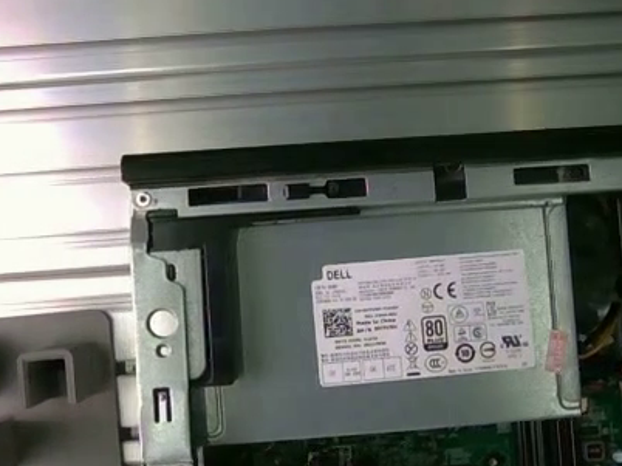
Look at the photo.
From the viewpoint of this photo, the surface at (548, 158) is 0.21 m away.
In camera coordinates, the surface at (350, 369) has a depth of 0.21 m.
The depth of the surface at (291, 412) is 0.21 m.
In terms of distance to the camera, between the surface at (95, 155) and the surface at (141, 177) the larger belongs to the surface at (95, 155).
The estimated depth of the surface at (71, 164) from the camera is 0.37 m.
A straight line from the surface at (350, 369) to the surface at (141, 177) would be 0.10 m long.
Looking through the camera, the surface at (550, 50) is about 0.39 m away.
